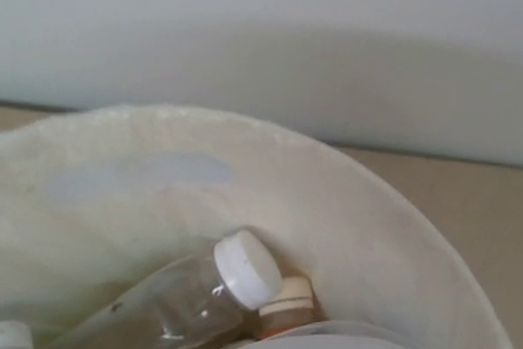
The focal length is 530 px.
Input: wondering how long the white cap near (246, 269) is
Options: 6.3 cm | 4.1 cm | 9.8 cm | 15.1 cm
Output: 4.1 cm
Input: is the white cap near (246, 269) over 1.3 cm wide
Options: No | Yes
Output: Yes
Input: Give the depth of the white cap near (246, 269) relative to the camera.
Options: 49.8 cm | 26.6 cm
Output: 26.6 cm
